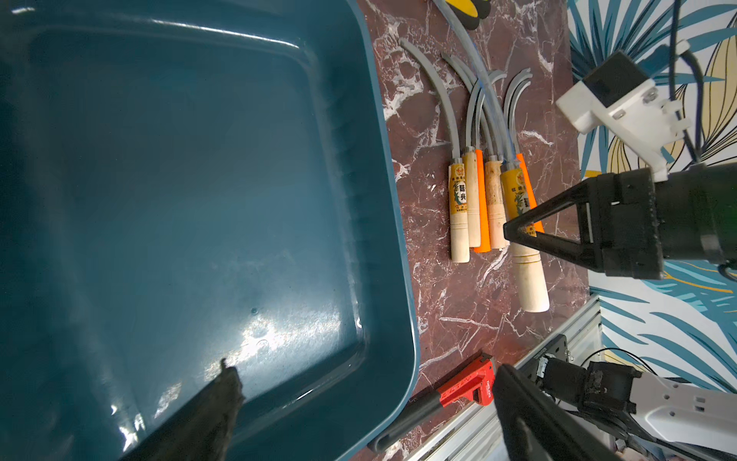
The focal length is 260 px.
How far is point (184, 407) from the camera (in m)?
0.07
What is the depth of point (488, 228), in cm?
38.6
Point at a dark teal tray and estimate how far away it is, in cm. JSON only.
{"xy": [200, 221], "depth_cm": 20.6}
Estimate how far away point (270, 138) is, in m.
0.23
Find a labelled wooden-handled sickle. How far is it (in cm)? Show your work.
Location: (492, 167)
Edges: (492, 159), (499, 248)
Size in the image = √((499 - 492)² + (248 - 159)²) = 89 px
True size ≈ 13.0 cm
Depth = focal length × true size / size in the image = 260 × 13.0 / 89 = 38.0 cm
